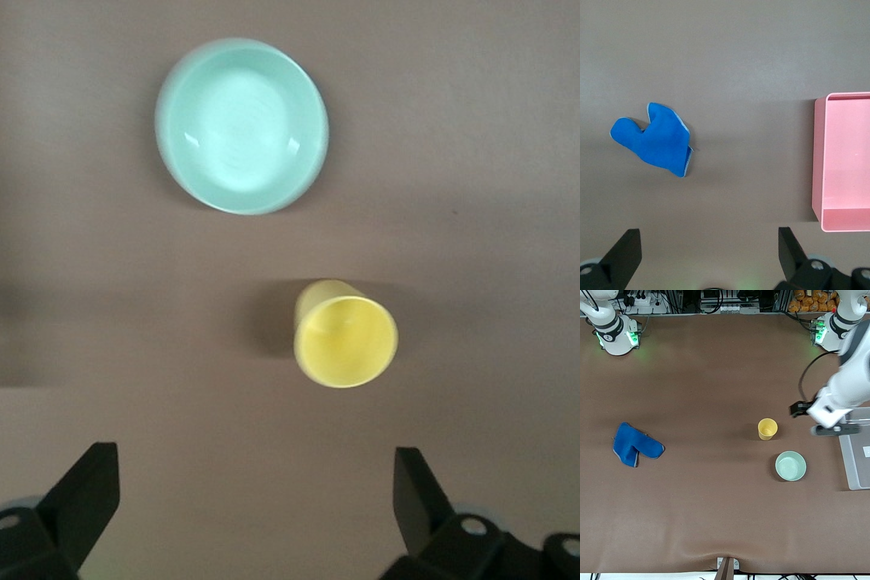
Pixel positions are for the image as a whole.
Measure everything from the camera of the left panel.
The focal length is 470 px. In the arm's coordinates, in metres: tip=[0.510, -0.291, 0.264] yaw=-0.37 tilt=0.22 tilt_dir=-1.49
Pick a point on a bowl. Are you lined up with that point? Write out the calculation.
Bowl: at (242, 126)
Where the gripper would land: (246, 281)
Gap right in the picture ≈ 0.003 m
Gap up in the picture ≈ 0.133 m
Picture right, in the arm's axes = (cos(yaw), sin(yaw)) = (cos(-0.37), sin(-0.37)) = (0.932, -0.362)
Picture up, in the arm's axes = (-sin(yaw), cos(yaw)) = (0.362, 0.932)
Move = gap right × picture right + gap up × picture up = 0.003 × (0.932, -0.362) + 0.133 × (0.362, 0.932) = (0.051, 0.123) m
Goal = tip + move = (0.510, -0.291) + (0.051, 0.123) = (0.561, -0.168) m
Length of the move = √(0.051² + 0.123²) = 0.133 m
Lined up (within 0.02 m)? 0.133 ≥ 0.02, so no
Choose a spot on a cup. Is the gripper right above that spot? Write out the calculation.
Cup: at (346, 336)
Where the gripper would land: (246, 281)
Gap right in the picture ≈ 0.085 m
Gap up in the picture ≈ -0.045 m
Picture right, in the arm's axes = (cos(yaw), sin(yaw)) = (cos(-0.37), sin(-0.37)) = (0.932, -0.362)
Picture up, in the arm's axes = (-sin(yaw), cos(yaw)) = (0.362, 0.932)
Move = gap right × picture right + gap up × picture up = 0.085 × (0.932, -0.362) + (-0.045) × (0.362, 0.932) = (0.063, -0.073) m
Goal = tip + move = (0.510, -0.291) + (0.063, -0.073) = (0.573, -0.364) m
Length of the move = √(0.063² + (-0.073)²) = 0.096 m
Lined up (within 0.02 m)? 0.096 ≥ 0.02, so no
